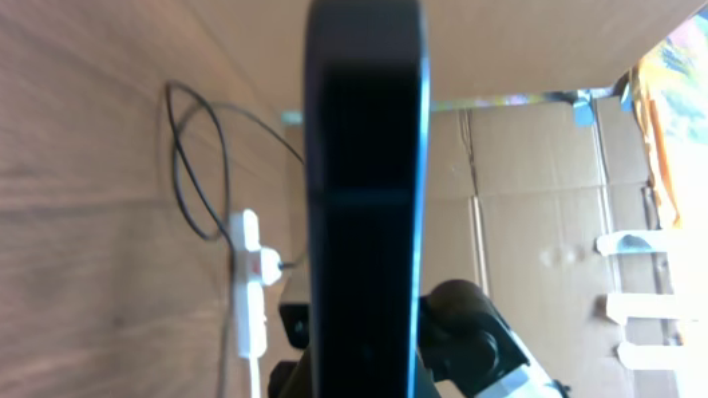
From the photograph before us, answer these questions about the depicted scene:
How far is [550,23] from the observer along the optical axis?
2.223 ft

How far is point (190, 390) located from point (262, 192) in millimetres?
413

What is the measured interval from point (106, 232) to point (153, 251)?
0.073 m

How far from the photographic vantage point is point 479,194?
1.013 metres

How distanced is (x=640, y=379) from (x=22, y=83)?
1174mm

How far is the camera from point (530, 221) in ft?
3.270

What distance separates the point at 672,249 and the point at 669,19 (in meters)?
0.538

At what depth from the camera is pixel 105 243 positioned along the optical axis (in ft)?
1.157

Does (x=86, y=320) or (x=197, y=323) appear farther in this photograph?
(x=197, y=323)

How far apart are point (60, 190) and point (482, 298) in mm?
319

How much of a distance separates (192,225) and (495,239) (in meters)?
0.715

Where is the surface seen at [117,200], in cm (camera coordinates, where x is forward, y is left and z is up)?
(37.4, 20.1, -0.1)

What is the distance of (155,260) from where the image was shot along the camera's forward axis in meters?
0.426

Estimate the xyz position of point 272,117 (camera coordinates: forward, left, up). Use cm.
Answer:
(94.8, 17.6, 17.7)

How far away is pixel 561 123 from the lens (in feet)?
3.314

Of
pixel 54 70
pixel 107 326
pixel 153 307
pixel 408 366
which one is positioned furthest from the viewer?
pixel 153 307

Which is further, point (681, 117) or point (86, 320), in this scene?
point (681, 117)

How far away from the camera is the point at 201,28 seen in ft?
1.951

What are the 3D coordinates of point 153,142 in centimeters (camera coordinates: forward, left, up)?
(44.3, 20.2, 5.7)

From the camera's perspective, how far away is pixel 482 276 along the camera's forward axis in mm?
994

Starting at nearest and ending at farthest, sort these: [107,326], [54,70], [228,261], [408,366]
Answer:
1. [408,366]
2. [54,70]
3. [107,326]
4. [228,261]

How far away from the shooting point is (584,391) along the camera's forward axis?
0.949 meters

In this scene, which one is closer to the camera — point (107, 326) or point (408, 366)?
point (408, 366)
